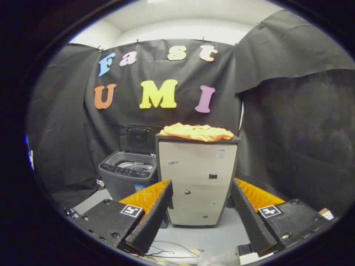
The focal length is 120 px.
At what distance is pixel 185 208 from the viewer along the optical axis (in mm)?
598

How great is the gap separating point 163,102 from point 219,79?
60.4cm

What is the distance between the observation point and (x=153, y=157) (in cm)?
78.0

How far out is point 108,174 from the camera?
0.562m

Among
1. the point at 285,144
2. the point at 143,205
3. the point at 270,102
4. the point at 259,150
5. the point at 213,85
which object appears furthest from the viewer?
the point at 213,85

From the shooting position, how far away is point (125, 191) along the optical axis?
1.872 feet

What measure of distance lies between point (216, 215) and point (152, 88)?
4.348ft

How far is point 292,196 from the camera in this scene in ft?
1.040

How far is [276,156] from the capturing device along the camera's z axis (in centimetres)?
51.2

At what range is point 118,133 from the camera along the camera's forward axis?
3.810 feet

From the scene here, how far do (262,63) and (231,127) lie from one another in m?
0.702

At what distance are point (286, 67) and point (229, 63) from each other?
0.783 meters

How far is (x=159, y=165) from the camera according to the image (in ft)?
1.754

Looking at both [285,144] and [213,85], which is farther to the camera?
[213,85]

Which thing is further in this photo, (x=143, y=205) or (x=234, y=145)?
(x=234, y=145)

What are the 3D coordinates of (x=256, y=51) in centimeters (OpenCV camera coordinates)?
(50.5, -68.0, 49.5)

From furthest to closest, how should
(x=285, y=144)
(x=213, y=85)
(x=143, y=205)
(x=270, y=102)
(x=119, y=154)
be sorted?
(x=213, y=85) → (x=119, y=154) → (x=270, y=102) → (x=285, y=144) → (x=143, y=205)

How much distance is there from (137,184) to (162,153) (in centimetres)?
25.8

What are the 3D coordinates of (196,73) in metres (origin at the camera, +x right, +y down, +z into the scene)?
(0.157, -0.660, 1.003)

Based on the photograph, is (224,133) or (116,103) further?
(116,103)

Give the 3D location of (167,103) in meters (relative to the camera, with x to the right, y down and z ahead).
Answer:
(-0.106, -0.308, 1.072)

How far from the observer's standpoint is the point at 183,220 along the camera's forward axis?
63.9cm

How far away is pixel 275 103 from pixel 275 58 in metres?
0.330
